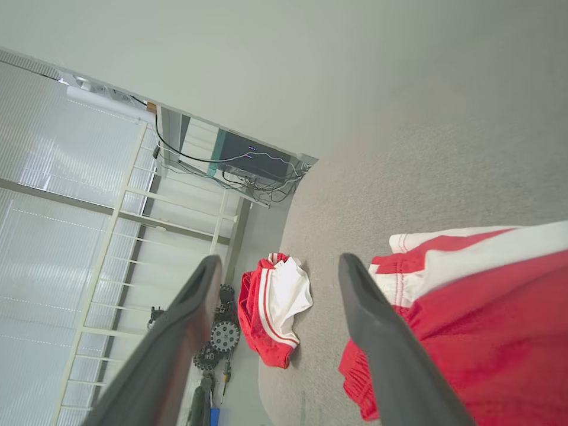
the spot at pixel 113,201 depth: 215.3 centimetres
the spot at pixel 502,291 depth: 14.8 centimetres
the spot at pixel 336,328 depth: 31.2 centimetres
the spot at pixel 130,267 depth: 221.7 centimetres
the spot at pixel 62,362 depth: 200.0 centimetres
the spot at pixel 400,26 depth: 52.6 centimetres
